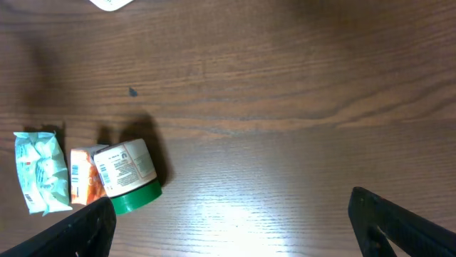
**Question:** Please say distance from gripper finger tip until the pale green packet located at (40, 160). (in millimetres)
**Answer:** 377 mm

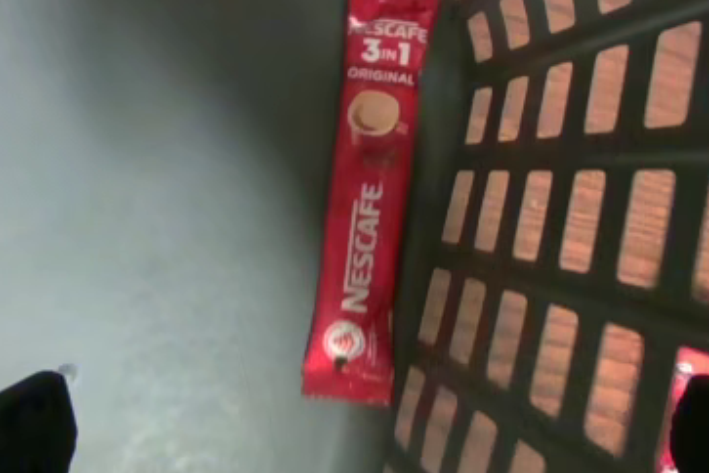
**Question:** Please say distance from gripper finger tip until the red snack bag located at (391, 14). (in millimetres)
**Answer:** 171 mm

